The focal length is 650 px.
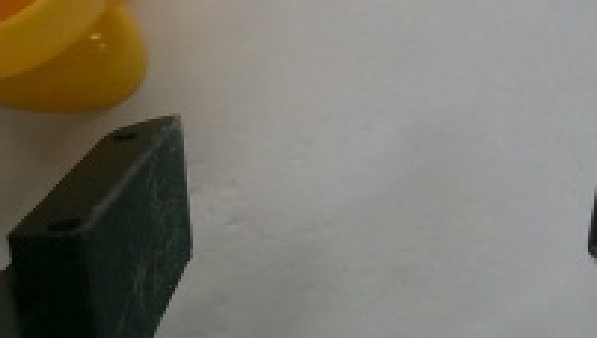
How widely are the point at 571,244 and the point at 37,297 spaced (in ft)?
0.411

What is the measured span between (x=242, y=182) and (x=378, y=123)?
0.039 m

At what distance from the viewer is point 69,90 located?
0.150 metres

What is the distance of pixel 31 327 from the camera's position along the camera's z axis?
7.7cm

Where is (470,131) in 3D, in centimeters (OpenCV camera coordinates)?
(4.6, -1.0, 16.7)

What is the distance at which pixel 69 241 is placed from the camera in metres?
0.075

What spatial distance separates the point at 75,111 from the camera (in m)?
0.158

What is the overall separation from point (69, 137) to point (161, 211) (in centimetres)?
6.6

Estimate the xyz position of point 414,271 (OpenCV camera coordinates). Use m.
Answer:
(0.027, 0.024, 0.148)

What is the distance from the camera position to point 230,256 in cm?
14.5

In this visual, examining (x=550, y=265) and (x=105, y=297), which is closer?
(x=105, y=297)

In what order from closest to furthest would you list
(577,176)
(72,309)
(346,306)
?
1. (72,309)
2. (346,306)
3. (577,176)

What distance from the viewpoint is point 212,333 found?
13.8 cm

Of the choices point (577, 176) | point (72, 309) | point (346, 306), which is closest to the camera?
point (72, 309)

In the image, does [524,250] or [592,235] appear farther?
[524,250]

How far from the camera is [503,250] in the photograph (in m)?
0.153

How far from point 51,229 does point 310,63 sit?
0.105m

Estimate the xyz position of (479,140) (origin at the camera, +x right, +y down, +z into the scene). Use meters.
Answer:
(0.048, -0.007, 0.166)

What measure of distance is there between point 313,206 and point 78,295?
0.268ft

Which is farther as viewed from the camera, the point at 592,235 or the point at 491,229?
the point at 491,229

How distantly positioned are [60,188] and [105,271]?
14mm

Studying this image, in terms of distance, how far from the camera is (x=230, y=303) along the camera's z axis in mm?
141

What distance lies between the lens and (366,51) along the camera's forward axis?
0.575 ft
